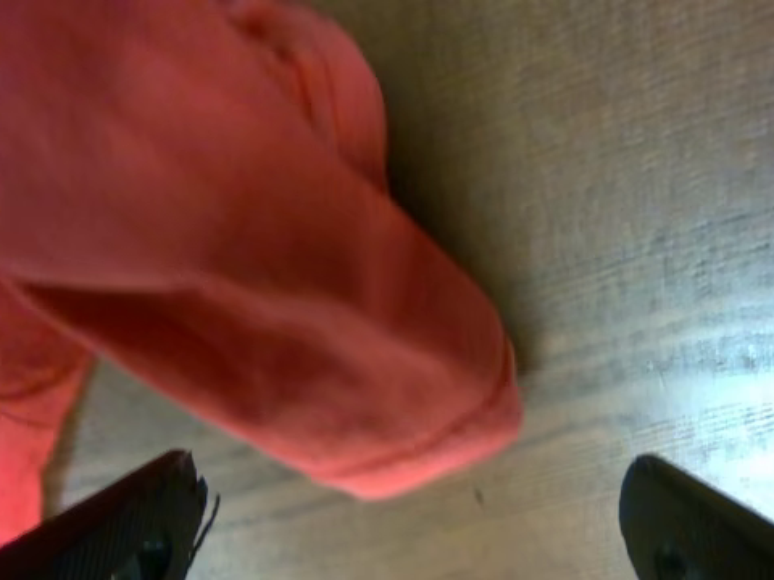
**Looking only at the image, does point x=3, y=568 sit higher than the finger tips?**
No

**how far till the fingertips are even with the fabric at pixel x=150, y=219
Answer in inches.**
0.5in

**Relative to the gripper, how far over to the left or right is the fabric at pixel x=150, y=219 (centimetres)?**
Left by 4.4cm

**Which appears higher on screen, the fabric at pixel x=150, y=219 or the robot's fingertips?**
The fabric at pixel x=150, y=219

